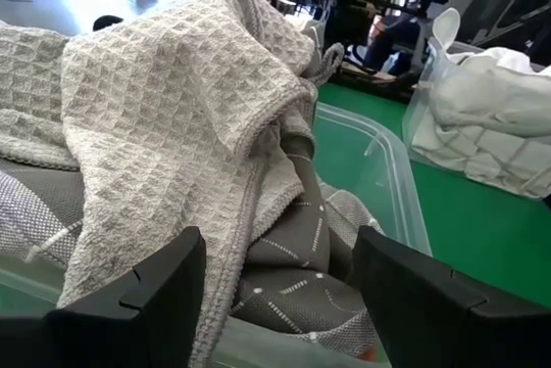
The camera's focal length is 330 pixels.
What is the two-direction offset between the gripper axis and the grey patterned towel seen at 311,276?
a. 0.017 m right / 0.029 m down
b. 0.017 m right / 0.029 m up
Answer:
a
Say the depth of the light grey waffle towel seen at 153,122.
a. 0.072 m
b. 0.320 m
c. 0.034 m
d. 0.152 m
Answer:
d
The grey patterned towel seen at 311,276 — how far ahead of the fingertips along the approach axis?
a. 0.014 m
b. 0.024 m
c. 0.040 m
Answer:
b
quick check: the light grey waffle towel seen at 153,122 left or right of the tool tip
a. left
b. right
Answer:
a
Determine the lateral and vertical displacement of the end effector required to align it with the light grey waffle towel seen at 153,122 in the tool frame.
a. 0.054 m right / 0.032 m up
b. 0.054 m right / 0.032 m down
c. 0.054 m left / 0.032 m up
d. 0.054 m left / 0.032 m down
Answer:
c
